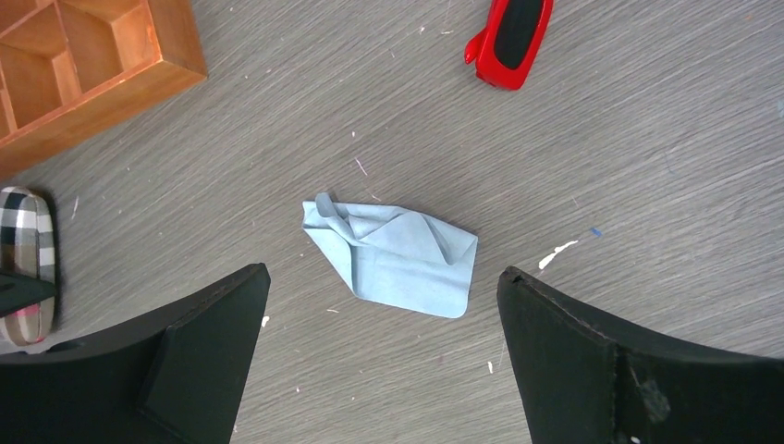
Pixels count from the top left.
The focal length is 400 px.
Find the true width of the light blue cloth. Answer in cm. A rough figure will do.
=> It's about 7 cm across.
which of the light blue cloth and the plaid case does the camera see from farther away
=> The plaid case.
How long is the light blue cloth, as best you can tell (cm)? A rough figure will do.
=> I'd guess 12 cm.
